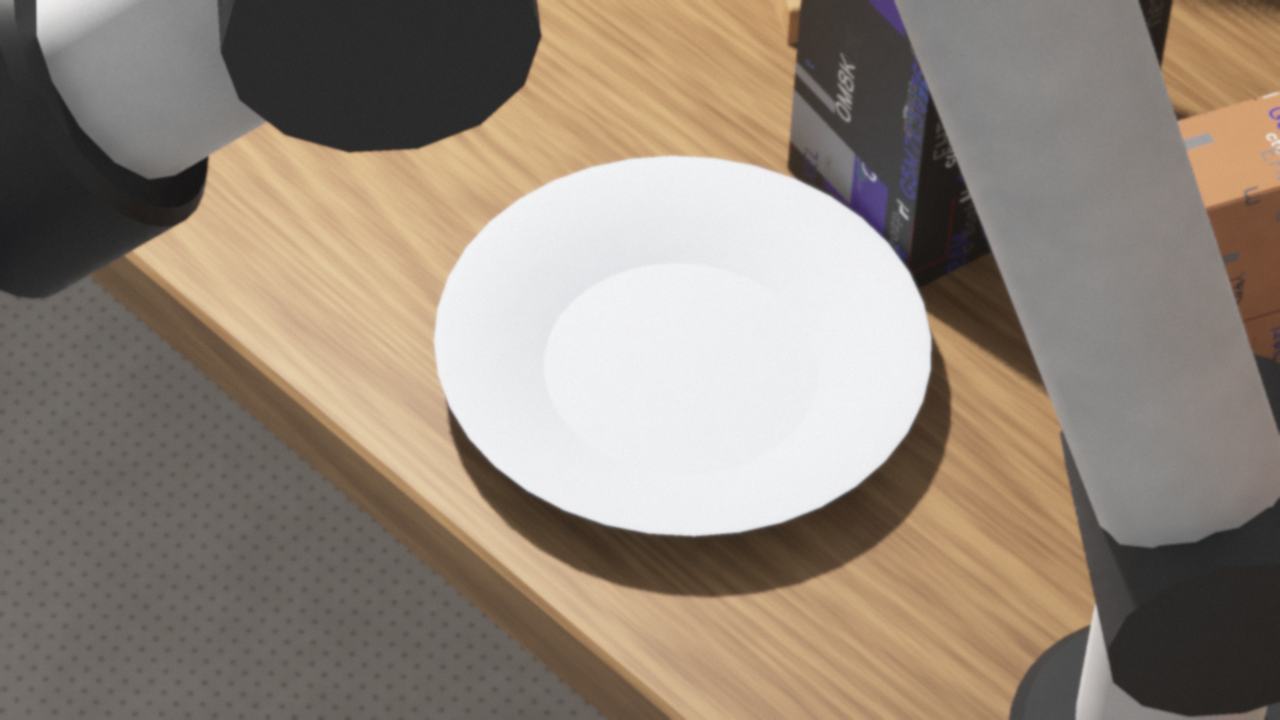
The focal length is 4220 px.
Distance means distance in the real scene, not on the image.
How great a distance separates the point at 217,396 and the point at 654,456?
92.1 cm

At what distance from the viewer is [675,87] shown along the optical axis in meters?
1.345

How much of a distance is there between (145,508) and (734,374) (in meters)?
0.873

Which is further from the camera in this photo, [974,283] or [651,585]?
[974,283]

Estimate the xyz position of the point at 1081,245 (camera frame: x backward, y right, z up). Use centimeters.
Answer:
(-94.9, 9.9, 2.6)

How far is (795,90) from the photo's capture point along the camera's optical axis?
1.295 meters

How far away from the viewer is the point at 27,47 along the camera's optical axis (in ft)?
2.878

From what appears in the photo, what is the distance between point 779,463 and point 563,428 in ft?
0.213

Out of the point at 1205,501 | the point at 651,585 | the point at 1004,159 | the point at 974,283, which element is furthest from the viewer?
the point at 974,283

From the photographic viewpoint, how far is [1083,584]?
4.008ft

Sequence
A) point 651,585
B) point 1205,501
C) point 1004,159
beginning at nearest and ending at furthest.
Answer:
1. point 1004,159
2. point 1205,501
3. point 651,585

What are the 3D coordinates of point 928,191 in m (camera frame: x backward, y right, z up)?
(-1.258, 0.086, 0.050)

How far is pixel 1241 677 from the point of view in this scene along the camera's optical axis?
1.069 metres

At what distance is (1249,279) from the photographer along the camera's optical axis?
1.220 metres

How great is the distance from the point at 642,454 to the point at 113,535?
34.54 inches

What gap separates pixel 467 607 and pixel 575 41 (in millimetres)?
737

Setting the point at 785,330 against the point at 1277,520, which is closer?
the point at 1277,520

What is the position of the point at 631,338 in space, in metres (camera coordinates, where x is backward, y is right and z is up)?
(-1.272, -0.003, 0.006)

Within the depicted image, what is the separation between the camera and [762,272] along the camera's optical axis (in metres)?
1.288

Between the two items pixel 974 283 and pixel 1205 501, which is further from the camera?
pixel 974 283

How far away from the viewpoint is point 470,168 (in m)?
1.320

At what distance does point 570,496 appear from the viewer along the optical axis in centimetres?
121.7

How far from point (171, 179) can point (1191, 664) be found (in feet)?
1.013
